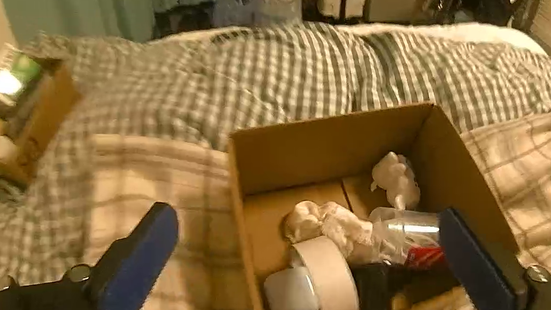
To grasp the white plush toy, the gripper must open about 1.6in.
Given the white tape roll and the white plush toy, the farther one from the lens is the white plush toy.
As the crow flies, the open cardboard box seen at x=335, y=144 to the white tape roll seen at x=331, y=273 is 5.3in.
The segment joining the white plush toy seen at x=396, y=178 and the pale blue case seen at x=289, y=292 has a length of 6.6in.
